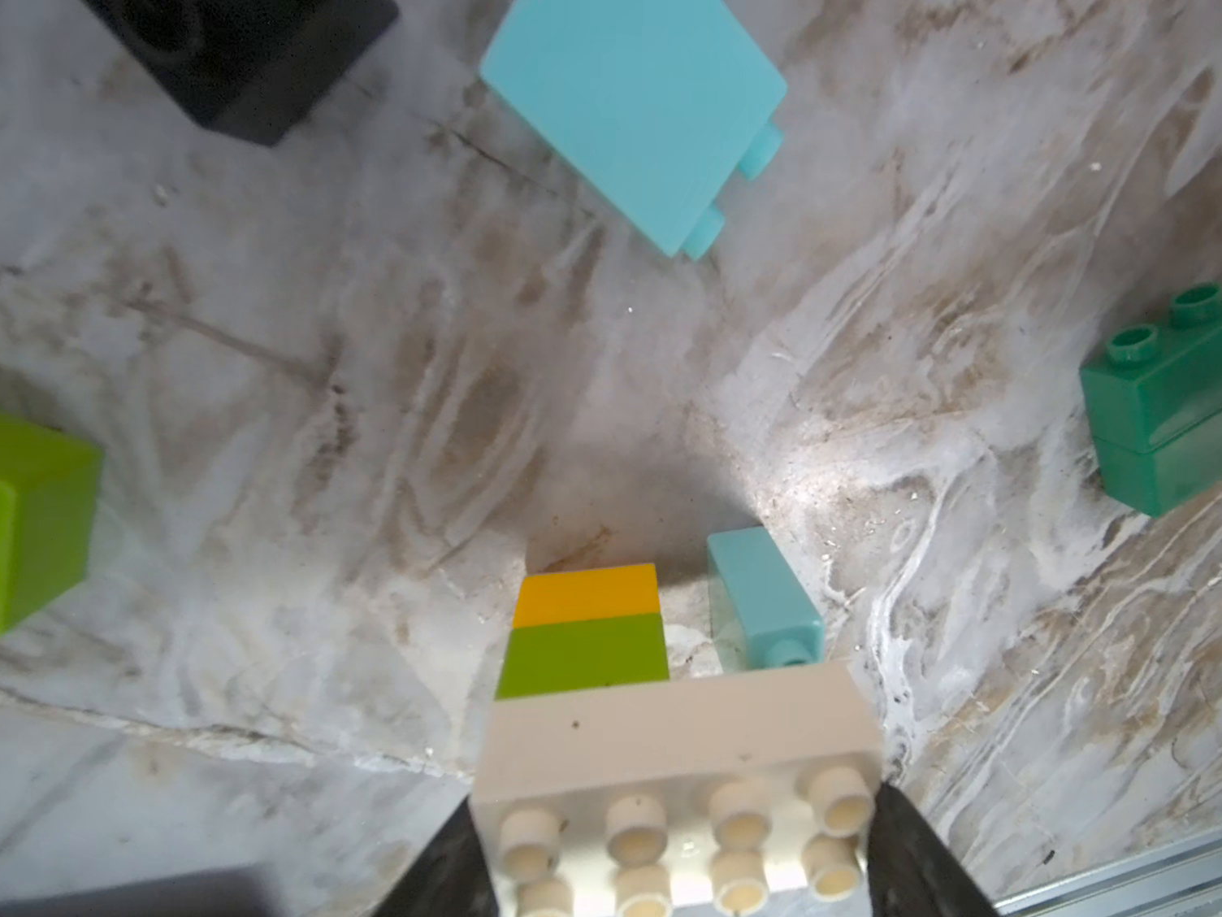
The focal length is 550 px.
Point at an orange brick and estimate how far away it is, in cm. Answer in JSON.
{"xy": [587, 594], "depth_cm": 12.0}
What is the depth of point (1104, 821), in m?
0.22
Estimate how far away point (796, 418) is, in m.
0.13
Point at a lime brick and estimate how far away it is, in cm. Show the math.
Pixel: (583, 654)
Edge pixels: (504, 664), (665, 645)
Size in the image = sqrt((665 - 504)**2 + (664 - 645)**2) = 162 px
Physical size ~ 3.1 cm
Depth = focal length * physical size / size in the image = 550 * 3.1 / 162 = 10.5 cm
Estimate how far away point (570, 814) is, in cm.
8.1
